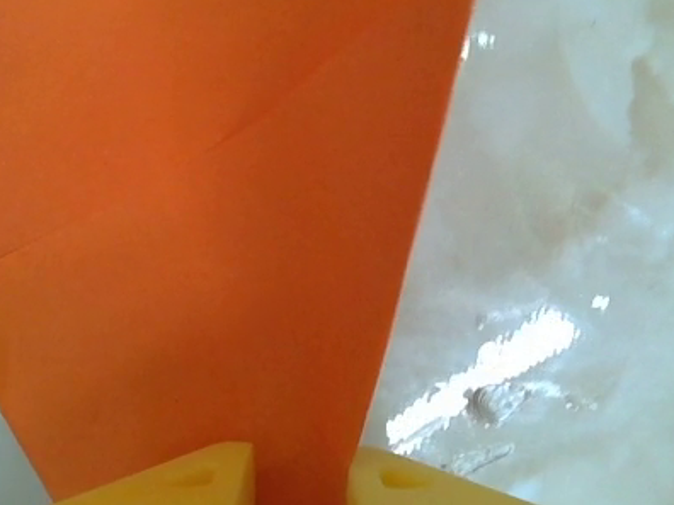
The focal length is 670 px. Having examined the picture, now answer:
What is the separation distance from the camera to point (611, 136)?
0.367 feet

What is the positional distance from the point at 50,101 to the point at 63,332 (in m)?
0.034

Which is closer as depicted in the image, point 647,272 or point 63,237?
point 63,237

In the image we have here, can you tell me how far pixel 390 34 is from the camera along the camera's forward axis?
103mm

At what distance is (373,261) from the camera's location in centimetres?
10.5

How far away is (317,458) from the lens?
101 mm

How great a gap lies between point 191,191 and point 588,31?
0.068m

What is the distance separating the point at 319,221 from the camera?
10.2 centimetres

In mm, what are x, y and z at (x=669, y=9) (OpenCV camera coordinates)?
(55, -40, 112)

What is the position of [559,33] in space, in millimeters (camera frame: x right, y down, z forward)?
(35, -35, 108)

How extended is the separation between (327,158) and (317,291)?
20 mm

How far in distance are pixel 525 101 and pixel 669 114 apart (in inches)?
1.02

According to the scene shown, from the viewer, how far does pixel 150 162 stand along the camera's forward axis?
97 millimetres

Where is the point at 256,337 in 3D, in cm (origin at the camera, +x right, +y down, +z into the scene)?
(-1.2, 1.3, 10.2)

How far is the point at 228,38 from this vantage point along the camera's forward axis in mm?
98

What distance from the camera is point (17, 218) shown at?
0.308ft

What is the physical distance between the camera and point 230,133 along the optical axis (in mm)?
100

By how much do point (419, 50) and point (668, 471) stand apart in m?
0.084
